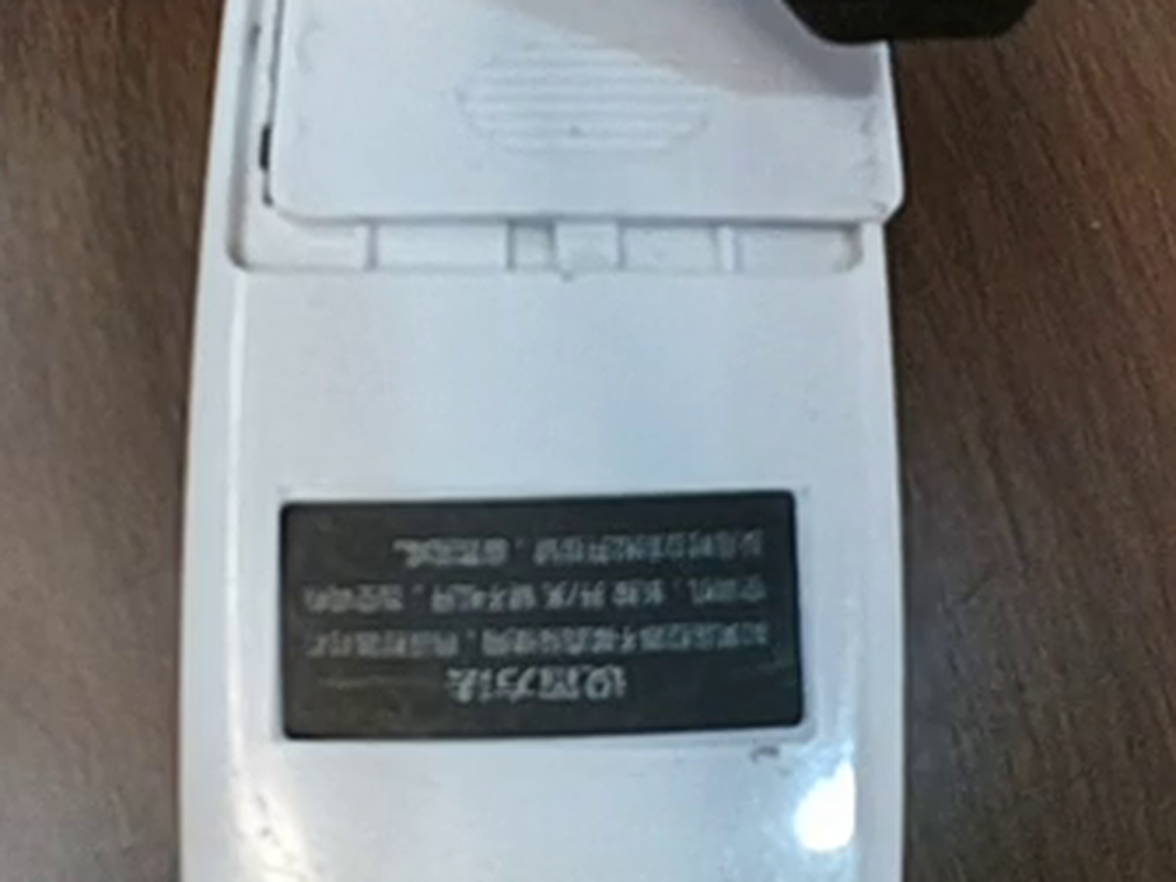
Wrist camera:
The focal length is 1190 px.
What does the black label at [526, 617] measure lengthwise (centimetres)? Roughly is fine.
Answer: 4 cm
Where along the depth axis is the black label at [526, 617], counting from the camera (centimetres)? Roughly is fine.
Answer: 8 cm
